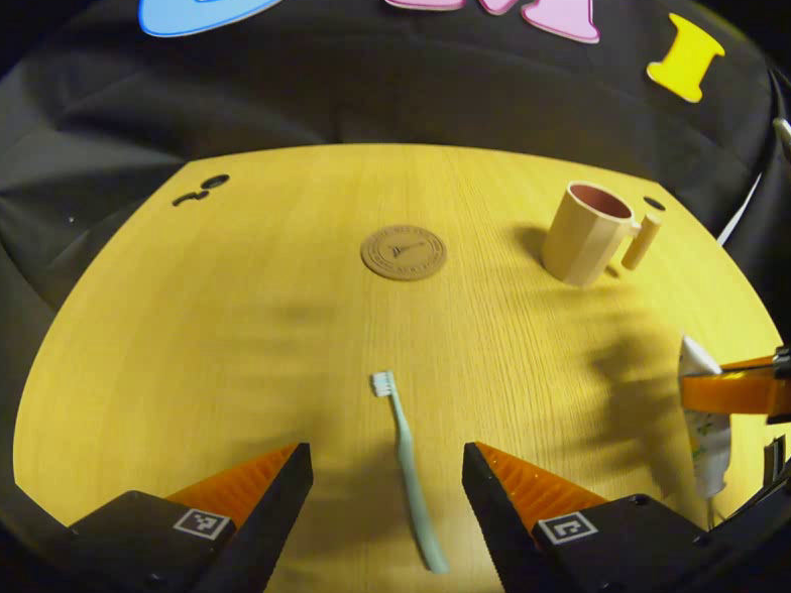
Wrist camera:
Operator: teleop here, will the round brown coaster fit between the pads at 0.25 m open?
Robot: yep
Operator: Given the round brown coaster and the desktop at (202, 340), return the one closer to the camera.
Robot: the desktop
Operator: Along the viewing direction, how far away is the pale green toothbrush? No need to be exact.
Robot: approx. 0.21 m
Operator: What's the depth to the cup? No need to be exact.
Robot: approx. 0.28 m
